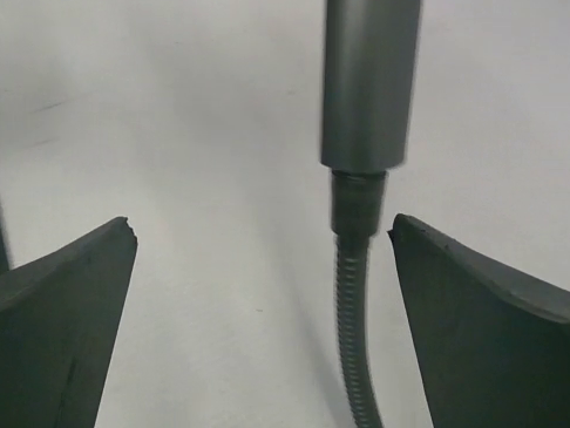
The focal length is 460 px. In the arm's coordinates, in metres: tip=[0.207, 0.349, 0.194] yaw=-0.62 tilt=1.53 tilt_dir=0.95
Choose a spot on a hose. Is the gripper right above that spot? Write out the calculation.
Hose: pixel (357, 194)
Where the gripper would land: (262, 370)
Gap right in the image: about 0.033 m
Gap up in the image: about 0.019 m
Image right, in the arm's axes = (cos(yaw), sin(yaw)) = (cos(-0.62), sin(-0.62)) = (0.814, -0.581)
Image up, in the arm's axes = (-sin(yaw), cos(yaw)) = (0.581, 0.814)
Move = gap right * image right + gap up * image up = 0.033 * (0.814, -0.581) + 0.019 * (0.581, 0.814) = (0.038, -0.004) m
New position = tip + move = (0.207, 0.349) + (0.038, -0.004) = (0.245, 0.345) m
Length of the move = sqrt(0.038^2 + (-0.004)^2) = 0.038 m
Lined up (within 0.02 m)? 0.038 >= 0.02, so no
